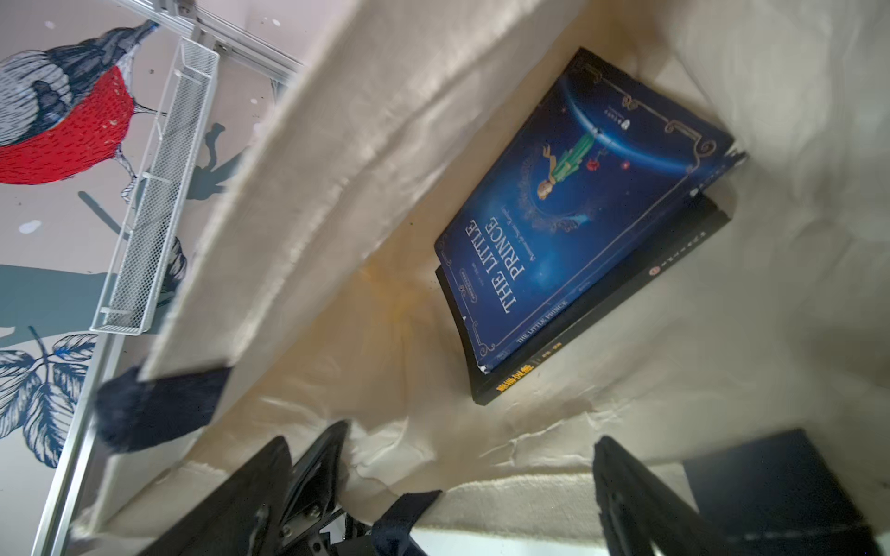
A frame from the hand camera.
gripper-frame in-plane TCP move to the navy book located at [610, 155]:
110 mm right, 61 mm up
the navy book located at [610, 155] offset from the fingertips along pointing direction:
158 mm
